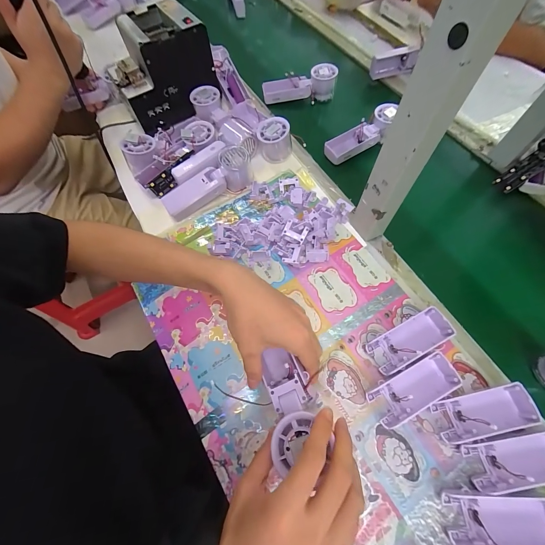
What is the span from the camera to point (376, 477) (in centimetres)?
29.5

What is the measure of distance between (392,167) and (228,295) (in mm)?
239

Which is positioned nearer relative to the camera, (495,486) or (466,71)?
(466,71)

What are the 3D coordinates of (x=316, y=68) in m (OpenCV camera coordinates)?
(0.097, -0.444, 0.572)

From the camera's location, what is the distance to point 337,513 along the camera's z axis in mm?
189

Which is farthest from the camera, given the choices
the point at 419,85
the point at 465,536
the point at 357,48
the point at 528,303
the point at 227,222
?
the point at 357,48

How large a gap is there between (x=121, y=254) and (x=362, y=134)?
1.604 ft

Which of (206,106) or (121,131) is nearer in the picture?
(206,106)

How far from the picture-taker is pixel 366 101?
674 millimetres

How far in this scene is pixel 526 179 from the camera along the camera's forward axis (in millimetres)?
463

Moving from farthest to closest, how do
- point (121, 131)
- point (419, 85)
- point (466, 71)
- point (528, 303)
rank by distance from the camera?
point (121, 131), point (528, 303), point (419, 85), point (466, 71)

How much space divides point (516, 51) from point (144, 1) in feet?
3.601

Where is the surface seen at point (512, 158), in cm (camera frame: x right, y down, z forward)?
(44.7, -21.2, 48.8)

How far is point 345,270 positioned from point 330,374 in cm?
15.3

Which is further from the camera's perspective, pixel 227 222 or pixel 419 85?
pixel 227 222

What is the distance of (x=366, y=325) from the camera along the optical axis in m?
0.367

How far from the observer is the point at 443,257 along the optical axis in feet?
2.003

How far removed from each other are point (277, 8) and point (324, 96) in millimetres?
549

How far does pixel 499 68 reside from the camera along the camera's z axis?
584mm

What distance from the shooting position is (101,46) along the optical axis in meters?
0.764

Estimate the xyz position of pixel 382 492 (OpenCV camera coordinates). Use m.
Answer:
(0.122, 0.243, 0.290)

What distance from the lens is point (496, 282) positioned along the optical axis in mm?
546

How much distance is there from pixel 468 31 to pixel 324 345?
0.329 m
